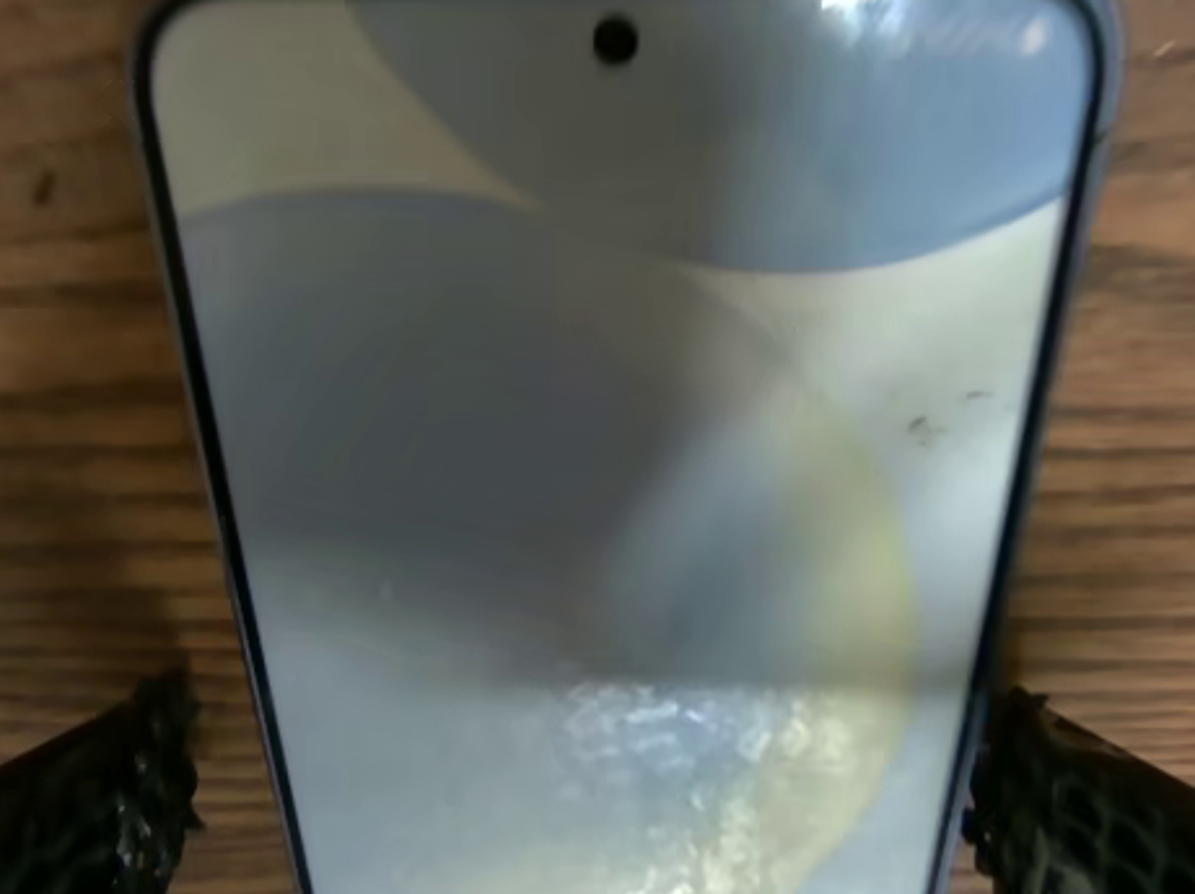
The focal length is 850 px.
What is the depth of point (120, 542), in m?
0.09
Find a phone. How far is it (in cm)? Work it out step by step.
Pixel: (620, 444)
Edges: (203, 443), (1038, 443)
Span in the image = 1038 - 203 = 835 px
Real span ~ 7.6 cm
Distance from the camera = focal length * real span / span in the image = 850 * 7.6 / 835 = 7.7 cm
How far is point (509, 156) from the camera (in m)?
0.07
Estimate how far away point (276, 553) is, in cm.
8.0
